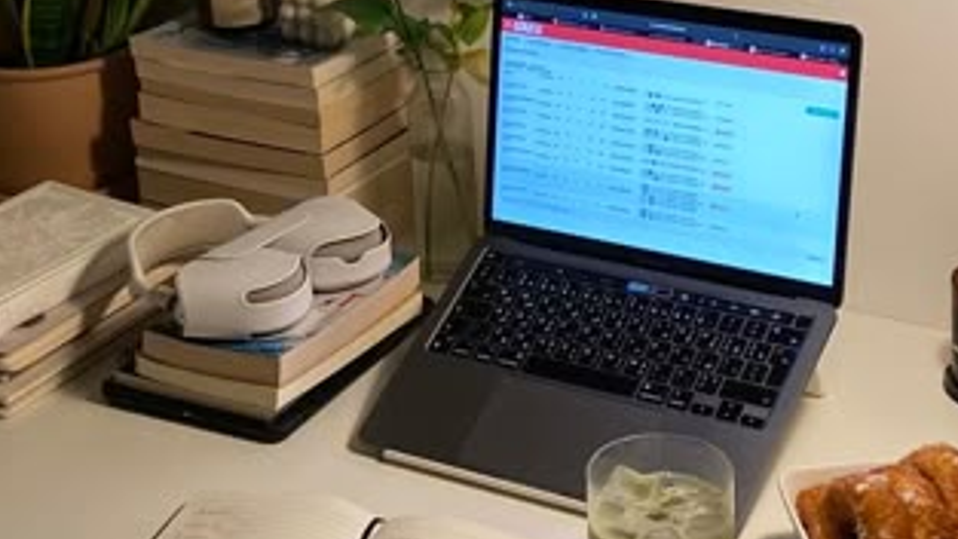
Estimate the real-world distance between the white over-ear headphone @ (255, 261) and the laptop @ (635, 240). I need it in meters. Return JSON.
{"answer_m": 0.23}
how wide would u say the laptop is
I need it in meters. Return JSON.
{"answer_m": 0.32}
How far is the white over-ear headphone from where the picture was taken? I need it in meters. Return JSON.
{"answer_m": 1.60}
